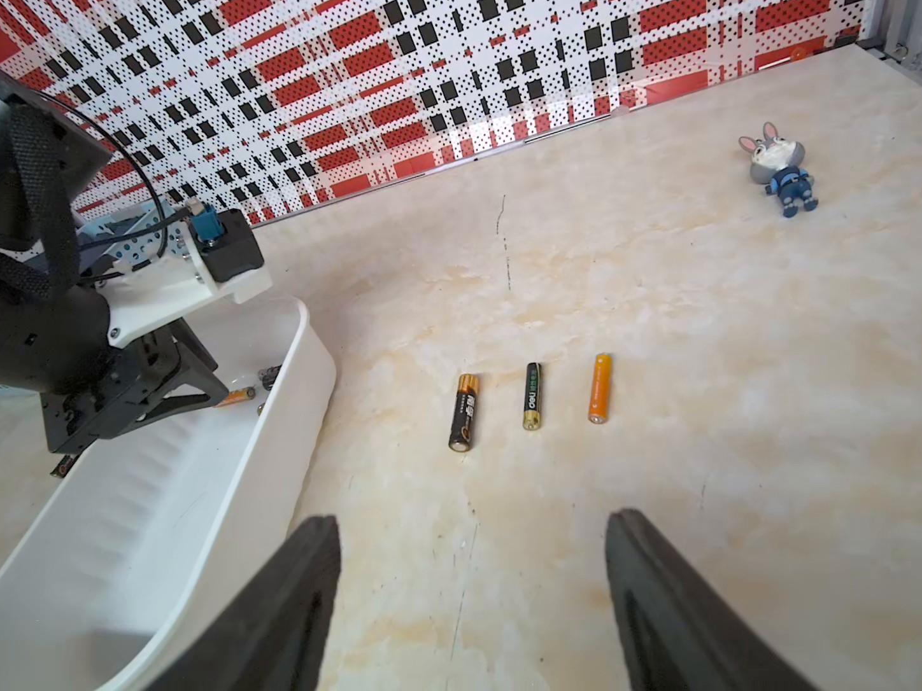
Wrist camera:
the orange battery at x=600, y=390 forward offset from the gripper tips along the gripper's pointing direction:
6 inches
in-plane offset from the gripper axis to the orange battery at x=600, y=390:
3 inches to the right, 3 inches down
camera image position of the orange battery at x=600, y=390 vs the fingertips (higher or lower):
higher
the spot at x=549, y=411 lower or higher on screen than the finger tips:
higher
